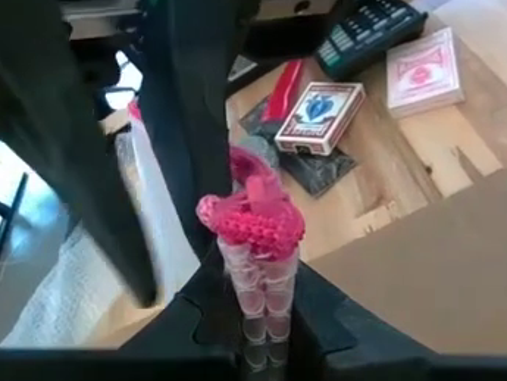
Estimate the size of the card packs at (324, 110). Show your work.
Real size ≈ 9.3 cm
Edges: (298, 152), (341, 84)
Apparent size = √((341 − 298)² + (152 − 84)²) = 80 px
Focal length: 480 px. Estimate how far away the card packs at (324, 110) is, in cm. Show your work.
Distance from the camera = focal length × real size / apparent size = 480 × 9.3 / 80 = 55.8 cm
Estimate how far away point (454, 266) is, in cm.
35.7
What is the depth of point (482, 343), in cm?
31.5
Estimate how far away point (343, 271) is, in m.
0.413
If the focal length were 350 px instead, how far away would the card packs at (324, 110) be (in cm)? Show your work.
Distance from the camera = focal length × real size / apparent size = 350 × 9.3 / 80 = 40.7 cm
